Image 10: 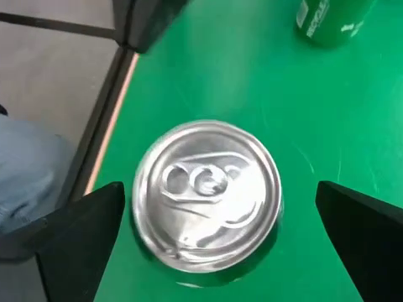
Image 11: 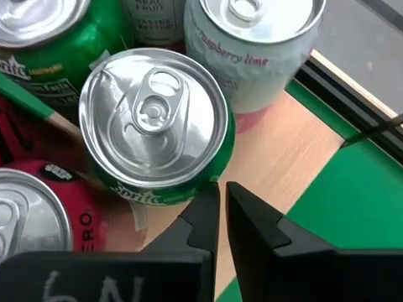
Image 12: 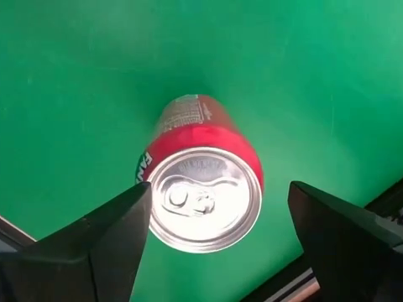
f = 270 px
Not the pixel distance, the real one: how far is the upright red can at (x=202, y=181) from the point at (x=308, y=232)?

0.049 m.

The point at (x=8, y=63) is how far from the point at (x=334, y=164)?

0.297 m.

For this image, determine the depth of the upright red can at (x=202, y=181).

0.123 m.

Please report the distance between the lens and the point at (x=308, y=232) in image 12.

0.092 m.

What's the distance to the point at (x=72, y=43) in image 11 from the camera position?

0.112 m.

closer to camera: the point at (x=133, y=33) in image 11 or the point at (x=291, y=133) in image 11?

The point at (x=133, y=33) in image 11.

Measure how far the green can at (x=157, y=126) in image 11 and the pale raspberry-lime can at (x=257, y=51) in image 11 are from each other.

0.052 m.

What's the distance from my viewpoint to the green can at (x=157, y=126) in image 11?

0.106 m.

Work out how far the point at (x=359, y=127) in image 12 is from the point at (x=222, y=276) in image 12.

0.208 m.

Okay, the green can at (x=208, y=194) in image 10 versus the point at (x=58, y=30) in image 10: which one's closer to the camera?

The green can at (x=208, y=194) in image 10.

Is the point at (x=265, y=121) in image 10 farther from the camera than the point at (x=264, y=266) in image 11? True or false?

True.

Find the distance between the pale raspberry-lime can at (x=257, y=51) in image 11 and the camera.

0.113 m.

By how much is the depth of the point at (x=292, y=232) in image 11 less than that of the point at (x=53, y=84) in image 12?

0.157 m.

